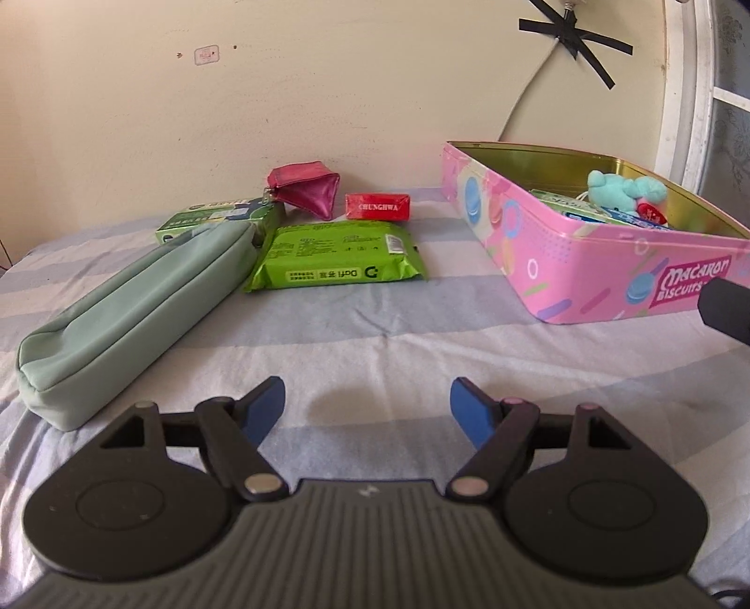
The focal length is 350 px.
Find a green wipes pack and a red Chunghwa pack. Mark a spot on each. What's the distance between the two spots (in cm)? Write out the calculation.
Green wipes pack: pixel (337, 258), depth ~ 24.5 cm
Red Chunghwa pack: pixel (377, 206), depth ~ 29.7 cm
Offset across the image ~ 6.0 cm
Depth offset = 29.7 - 24.5 = 5.2 cm
Straight-line distance = sqrt(offset across the image**2 + depth offset**2) = sqrt(6.0**2 + 5.2**2) = 7.9 cm
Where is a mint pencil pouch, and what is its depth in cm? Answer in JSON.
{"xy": [136, 309], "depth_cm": 18.3}
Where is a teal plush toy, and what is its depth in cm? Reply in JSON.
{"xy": [623, 188], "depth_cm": 30.7}
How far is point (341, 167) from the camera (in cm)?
45.3
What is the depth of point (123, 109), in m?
0.350
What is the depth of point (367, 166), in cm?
45.5
